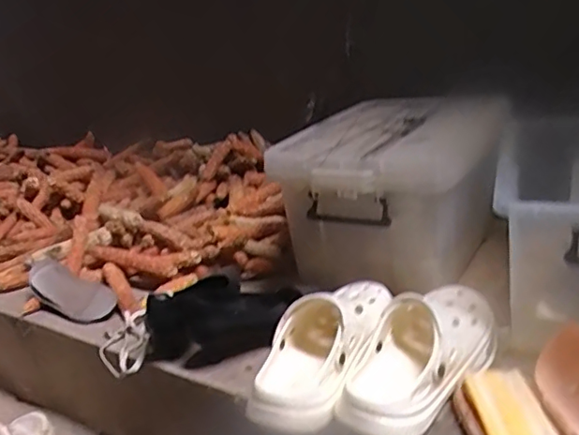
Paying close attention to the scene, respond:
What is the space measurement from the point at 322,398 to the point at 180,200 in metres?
0.610

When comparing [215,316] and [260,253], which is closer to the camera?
[215,316]

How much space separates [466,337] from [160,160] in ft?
2.965

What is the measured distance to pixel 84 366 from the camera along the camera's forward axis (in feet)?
2.934

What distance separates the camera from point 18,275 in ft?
3.417

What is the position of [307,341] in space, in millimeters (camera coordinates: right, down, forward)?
(25, 167, 747)

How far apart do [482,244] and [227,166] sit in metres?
0.598

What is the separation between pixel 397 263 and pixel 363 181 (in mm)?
150

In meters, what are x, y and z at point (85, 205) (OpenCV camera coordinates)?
(-0.465, -0.027, 1.267)

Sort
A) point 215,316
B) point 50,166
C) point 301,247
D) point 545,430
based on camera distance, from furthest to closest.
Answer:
point 50,166
point 301,247
point 215,316
point 545,430

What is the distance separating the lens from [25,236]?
1.152m

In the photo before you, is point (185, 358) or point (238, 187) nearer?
point (185, 358)

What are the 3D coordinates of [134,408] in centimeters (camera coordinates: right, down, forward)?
(-25.0, 30.7, 89.5)

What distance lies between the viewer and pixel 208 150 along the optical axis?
1360 mm

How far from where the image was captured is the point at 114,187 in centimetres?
135.0

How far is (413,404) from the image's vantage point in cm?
60.0

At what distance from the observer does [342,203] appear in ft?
2.596

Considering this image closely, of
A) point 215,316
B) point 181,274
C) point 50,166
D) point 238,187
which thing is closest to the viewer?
point 215,316

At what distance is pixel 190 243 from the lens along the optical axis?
3.302 feet

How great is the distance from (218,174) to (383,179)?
62.0 centimetres

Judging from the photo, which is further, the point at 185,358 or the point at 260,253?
the point at 260,253

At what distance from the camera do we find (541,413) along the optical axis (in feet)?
1.868

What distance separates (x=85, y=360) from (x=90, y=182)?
1.791 ft
